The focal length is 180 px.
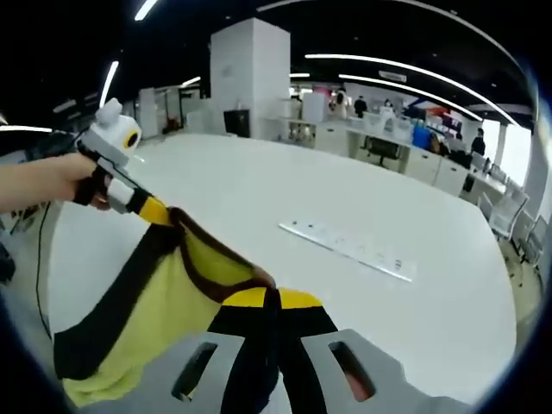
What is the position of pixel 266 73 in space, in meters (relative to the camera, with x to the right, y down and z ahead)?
(-0.091, -2.125, 2.338)

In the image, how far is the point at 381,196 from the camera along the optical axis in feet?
1.63

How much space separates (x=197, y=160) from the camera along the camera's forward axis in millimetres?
778

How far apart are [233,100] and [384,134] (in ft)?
7.49

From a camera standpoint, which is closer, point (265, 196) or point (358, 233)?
point (358, 233)

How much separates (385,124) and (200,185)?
7.023 feet

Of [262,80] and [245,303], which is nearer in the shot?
[245,303]

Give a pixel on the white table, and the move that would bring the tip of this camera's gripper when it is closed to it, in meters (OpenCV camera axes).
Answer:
(259,194), offset (-0.048, -0.092, 0.373)

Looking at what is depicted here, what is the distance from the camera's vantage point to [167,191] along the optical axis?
0.53 meters

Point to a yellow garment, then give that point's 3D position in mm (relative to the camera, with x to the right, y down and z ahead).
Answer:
(164, 301), at (-143, 123, 188)

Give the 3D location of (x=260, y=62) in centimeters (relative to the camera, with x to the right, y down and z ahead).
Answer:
(-19.3, -222.0, 214.8)

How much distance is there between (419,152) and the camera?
1.43 m

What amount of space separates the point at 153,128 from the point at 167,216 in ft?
21.96

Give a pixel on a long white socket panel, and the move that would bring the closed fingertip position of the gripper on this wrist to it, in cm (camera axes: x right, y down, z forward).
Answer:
(349, 247), offset (13.6, 2.0, 19.6)

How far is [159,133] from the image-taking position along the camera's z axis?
5.09m

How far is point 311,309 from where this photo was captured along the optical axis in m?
0.08

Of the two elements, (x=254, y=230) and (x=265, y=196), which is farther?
(x=265, y=196)

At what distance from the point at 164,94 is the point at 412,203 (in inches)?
278.29

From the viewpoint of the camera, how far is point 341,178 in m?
0.60

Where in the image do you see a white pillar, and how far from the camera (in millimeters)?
[249,78], 2227 millimeters

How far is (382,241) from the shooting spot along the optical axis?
0.33 metres
